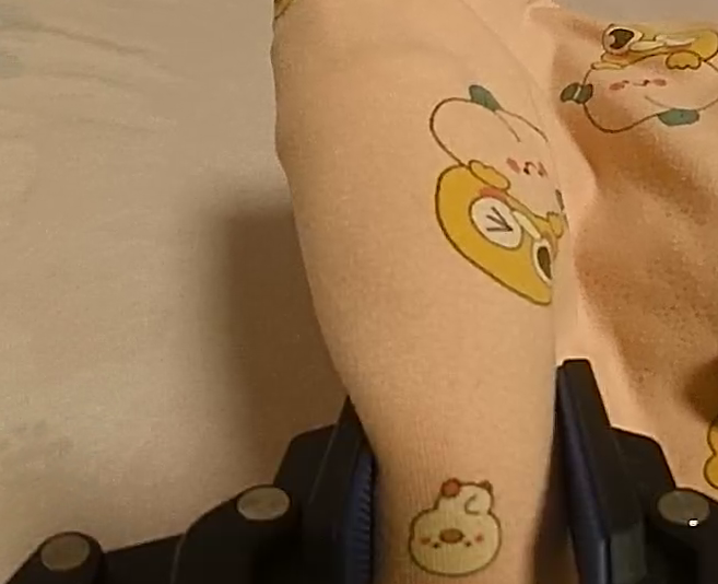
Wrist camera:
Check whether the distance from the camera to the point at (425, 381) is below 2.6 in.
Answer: no
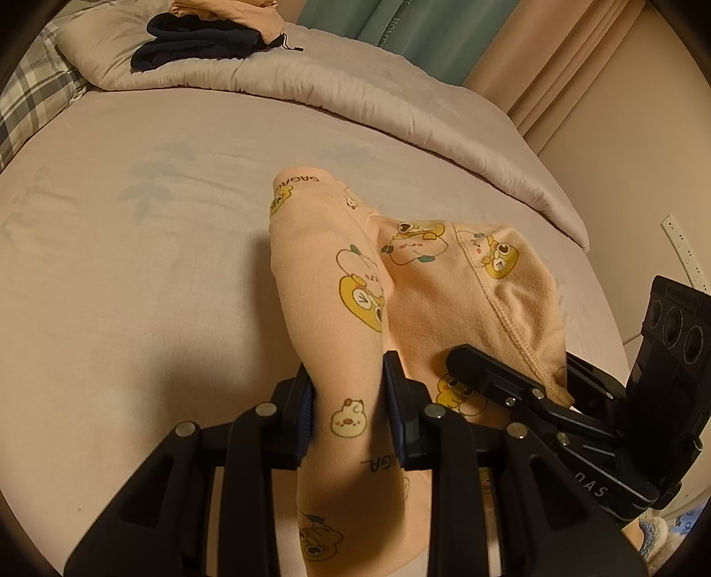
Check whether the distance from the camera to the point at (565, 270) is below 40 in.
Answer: yes
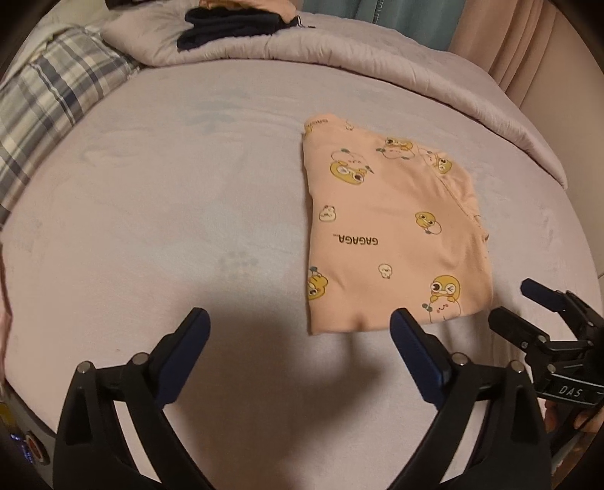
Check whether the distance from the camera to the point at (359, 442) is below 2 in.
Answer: no
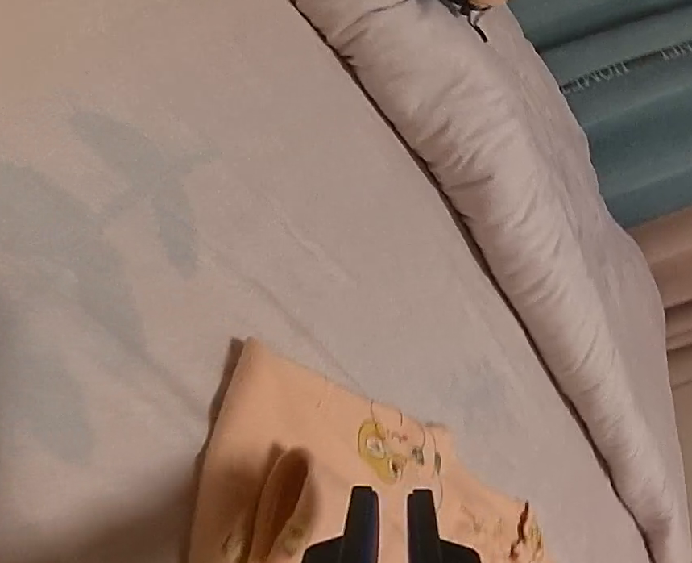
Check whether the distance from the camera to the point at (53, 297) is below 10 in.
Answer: yes
